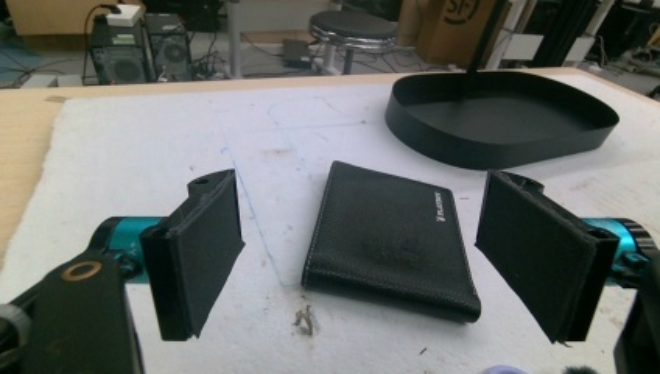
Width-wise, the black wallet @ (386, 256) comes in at 3.6in.
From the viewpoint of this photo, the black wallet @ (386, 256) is 7.7in away.
